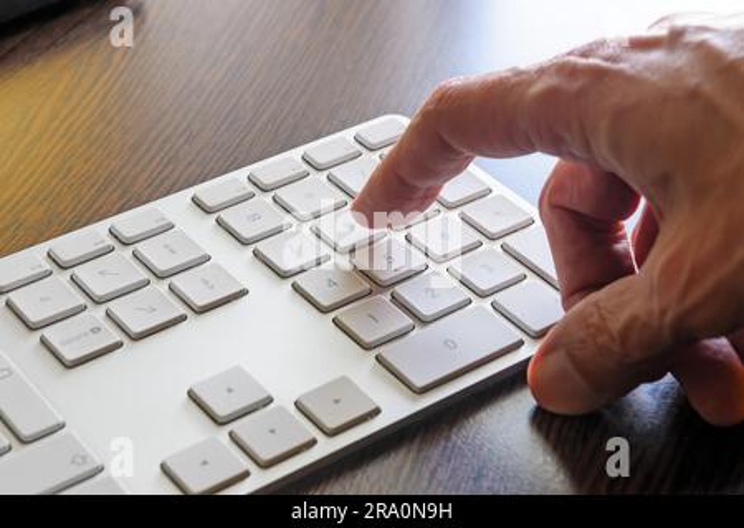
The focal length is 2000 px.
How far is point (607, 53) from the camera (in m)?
0.47
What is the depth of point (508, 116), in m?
0.48
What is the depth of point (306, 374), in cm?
46.3
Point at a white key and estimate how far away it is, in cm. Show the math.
Position in the image: (448, 348)
Edges: (389, 369), (510, 328)
Size in the image = sqrt((510 - 389)**2 + (369 - 328)**2) = 128 px
Physical size ~ 3.0 cm
Distance = focal length * physical size / size in the image = 2000 * 3.0 / 128 = 46.9 cm
